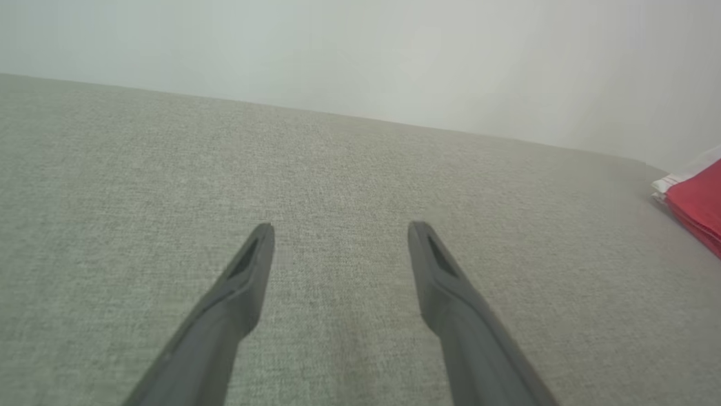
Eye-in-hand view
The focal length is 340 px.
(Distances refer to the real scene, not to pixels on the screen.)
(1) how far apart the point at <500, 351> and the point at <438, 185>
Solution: approx. 20.2 centimetres
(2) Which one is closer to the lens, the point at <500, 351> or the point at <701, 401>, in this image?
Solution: the point at <500, 351>
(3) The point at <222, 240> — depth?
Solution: approx. 15.6 centimetres
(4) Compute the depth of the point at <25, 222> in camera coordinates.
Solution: approx. 13.4 centimetres
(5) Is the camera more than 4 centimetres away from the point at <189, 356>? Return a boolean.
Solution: true
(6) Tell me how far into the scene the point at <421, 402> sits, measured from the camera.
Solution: approx. 12.3 centimetres
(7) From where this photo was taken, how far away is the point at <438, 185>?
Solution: approx. 25.9 centimetres
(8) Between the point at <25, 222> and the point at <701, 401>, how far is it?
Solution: approx. 33.9 centimetres
